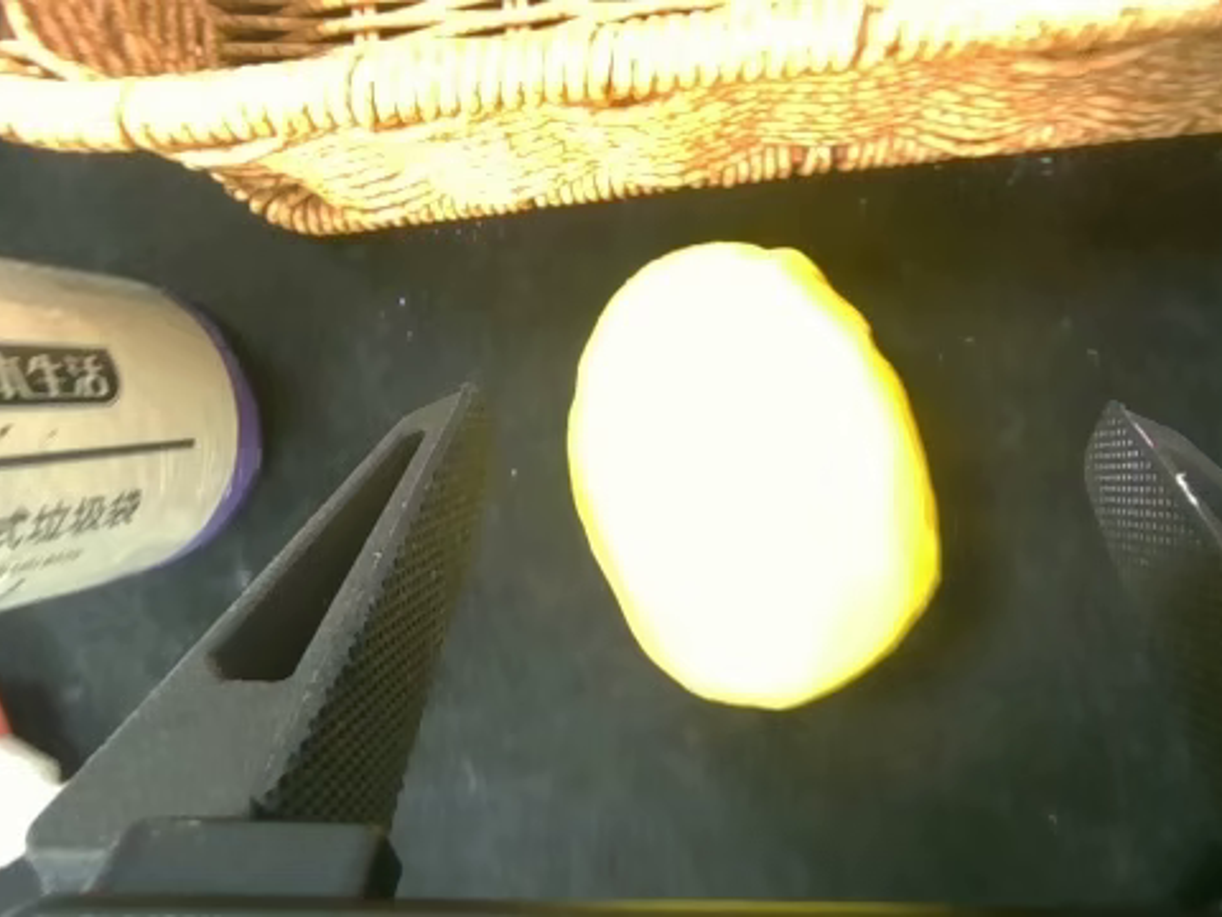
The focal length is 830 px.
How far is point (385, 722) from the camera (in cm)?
9.2
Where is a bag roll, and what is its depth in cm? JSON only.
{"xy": [57, 472], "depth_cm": 13.1}
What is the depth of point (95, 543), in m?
0.145
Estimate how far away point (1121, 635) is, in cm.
17.1
